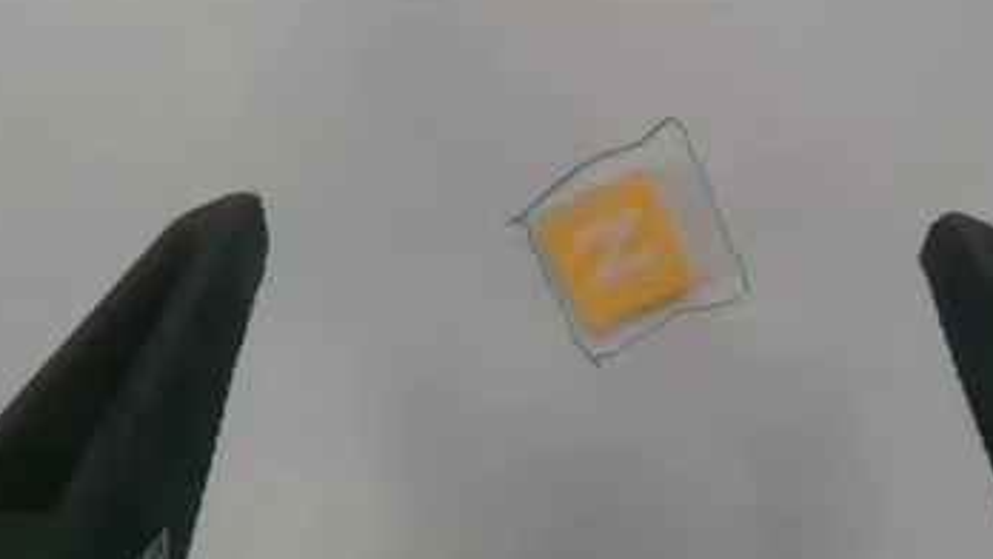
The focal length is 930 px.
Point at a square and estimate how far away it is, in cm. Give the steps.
Pixel: (606, 235)
Endpoints: (588, 193), (642, 310)
Span in the image = sqrt((642 - 588)**2 + (310 - 193)**2) = 129 px
Physical span ~ 3.2 cm
Depth = focal length * physical span / span in the image = 930 * 3.2 / 129 = 23.1 cm
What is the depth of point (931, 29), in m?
0.227
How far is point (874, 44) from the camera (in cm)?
22.9
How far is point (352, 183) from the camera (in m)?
0.243
